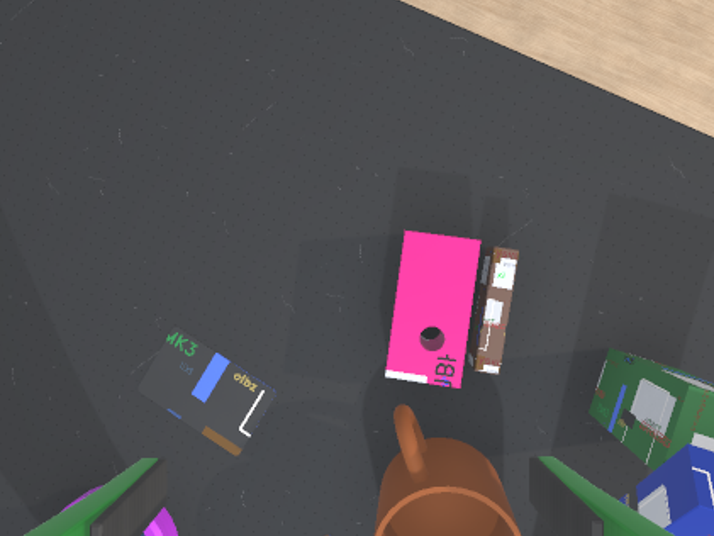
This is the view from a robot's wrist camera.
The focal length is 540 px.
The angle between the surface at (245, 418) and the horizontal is 0°.
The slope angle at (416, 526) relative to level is 0°.
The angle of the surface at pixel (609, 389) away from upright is 0°.
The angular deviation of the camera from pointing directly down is 6°.
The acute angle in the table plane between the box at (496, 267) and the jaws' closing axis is 81°.
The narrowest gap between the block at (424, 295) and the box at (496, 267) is 8 mm.
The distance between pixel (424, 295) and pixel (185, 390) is 185 mm.
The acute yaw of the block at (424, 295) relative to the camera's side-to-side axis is 82°.
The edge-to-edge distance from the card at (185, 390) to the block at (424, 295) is 81 mm.
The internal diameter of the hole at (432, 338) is 15 mm.
